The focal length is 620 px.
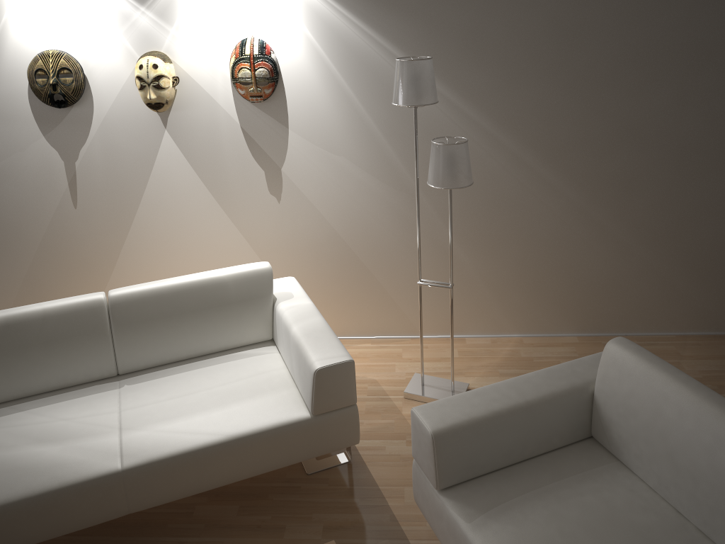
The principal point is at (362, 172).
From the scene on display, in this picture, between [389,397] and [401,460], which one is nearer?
[401,460]

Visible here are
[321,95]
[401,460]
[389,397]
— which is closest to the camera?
[401,460]

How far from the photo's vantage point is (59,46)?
10.9ft

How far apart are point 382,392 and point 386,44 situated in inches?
70.1

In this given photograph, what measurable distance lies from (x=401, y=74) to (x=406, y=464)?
65.6 inches

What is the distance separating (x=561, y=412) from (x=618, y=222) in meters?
1.55

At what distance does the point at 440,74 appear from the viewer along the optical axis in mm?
3237

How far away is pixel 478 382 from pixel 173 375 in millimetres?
1515

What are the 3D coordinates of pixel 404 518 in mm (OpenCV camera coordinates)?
(161, 1319, 2368)

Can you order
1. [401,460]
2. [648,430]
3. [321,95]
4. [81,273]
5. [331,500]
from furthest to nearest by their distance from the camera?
1. [81,273]
2. [321,95]
3. [401,460]
4. [331,500]
5. [648,430]

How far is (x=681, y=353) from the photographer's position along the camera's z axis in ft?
11.0

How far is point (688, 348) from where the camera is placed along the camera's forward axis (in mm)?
3392

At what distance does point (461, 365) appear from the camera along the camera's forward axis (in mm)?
3338

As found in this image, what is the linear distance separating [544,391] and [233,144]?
2053 mm

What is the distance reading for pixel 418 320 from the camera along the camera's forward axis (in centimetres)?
362

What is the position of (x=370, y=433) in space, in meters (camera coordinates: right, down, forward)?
(0.04, 1.20, 2.85)

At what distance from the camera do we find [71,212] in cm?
357

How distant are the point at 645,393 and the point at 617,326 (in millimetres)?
1685

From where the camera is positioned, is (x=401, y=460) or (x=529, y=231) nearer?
(x=401, y=460)

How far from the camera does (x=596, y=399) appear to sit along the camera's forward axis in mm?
2145

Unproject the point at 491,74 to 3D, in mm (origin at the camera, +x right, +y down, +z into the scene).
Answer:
(671, -513, 3221)

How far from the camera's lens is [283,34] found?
3235 mm
